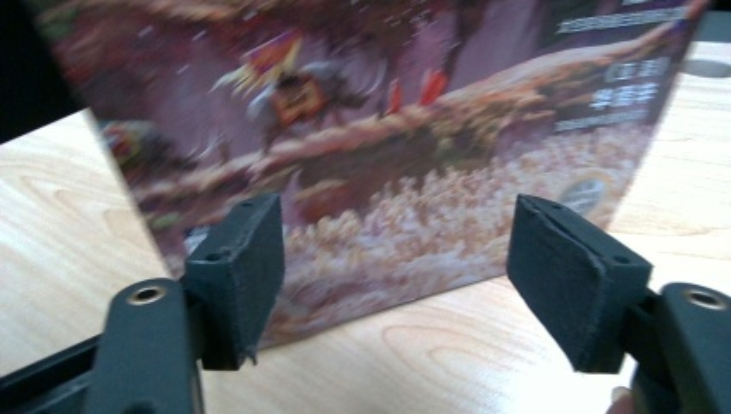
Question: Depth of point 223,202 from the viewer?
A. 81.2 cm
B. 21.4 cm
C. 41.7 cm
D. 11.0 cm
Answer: D

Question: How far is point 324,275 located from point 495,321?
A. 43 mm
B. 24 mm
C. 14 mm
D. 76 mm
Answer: D

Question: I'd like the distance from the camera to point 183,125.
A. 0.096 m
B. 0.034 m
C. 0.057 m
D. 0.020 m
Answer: A

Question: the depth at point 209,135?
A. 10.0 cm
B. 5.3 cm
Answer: A

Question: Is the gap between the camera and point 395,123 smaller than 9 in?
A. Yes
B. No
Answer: A

